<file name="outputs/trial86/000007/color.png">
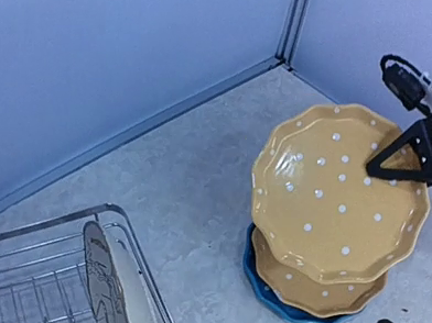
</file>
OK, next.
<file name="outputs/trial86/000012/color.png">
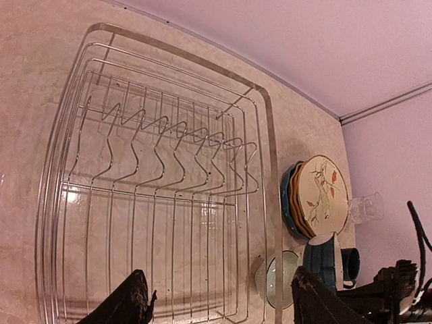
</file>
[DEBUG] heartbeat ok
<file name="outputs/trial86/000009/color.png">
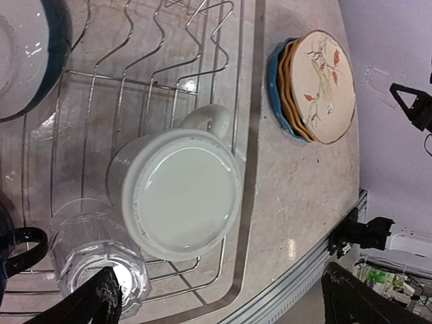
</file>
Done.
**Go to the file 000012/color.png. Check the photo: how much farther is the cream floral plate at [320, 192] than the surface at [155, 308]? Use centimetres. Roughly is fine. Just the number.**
23

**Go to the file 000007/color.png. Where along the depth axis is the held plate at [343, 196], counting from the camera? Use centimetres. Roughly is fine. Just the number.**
40

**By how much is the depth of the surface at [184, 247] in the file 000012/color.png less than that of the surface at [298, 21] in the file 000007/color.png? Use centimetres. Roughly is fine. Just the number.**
47

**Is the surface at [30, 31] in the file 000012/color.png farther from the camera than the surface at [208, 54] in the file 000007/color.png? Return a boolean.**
False

